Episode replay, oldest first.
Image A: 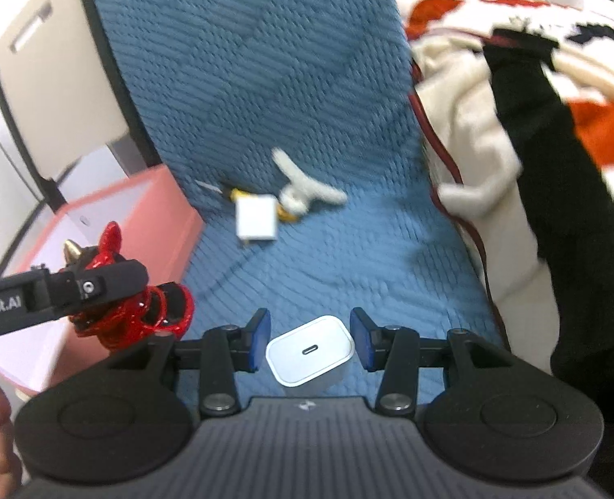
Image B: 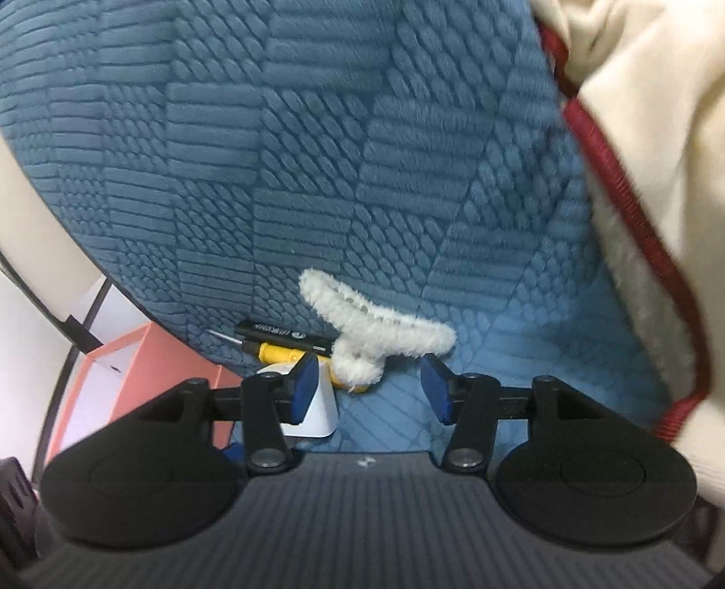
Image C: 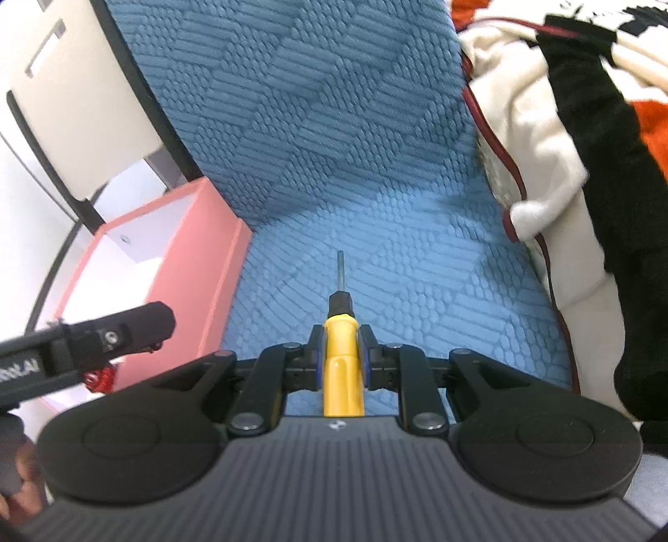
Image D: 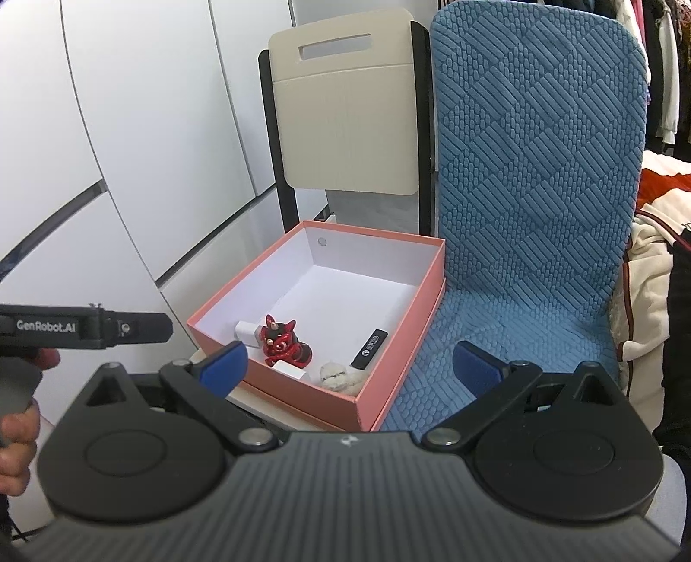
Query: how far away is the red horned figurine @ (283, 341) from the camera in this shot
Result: Roughly 47.2 centimeters.
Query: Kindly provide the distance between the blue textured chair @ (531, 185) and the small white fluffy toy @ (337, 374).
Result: Roughly 41.8 centimeters.
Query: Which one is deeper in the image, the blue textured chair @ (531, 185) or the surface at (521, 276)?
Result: The surface at (521, 276).
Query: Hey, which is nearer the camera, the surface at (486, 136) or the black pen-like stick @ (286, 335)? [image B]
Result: The surface at (486, 136).
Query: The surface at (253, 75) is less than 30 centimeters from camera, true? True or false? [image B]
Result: True.
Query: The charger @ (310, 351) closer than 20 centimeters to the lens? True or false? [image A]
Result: True.
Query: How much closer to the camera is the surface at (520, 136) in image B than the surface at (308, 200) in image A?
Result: 24.1 centimeters.
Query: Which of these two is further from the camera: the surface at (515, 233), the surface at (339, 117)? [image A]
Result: The surface at (339, 117).
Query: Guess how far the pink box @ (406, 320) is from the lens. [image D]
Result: Roughly 41.6 centimeters.
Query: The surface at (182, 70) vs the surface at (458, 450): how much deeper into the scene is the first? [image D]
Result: Roughly 45.5 centimeters.
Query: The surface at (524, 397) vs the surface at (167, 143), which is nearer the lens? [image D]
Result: The surface at (524, 397).
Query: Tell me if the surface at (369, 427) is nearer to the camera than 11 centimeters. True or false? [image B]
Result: False.
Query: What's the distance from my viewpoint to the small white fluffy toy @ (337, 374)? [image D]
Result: Roughly 43.3 centimeters.
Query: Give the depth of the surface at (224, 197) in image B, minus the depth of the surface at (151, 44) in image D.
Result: -21.5 centimeters.
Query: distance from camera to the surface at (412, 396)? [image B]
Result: Roughly 22.8 centimeters.
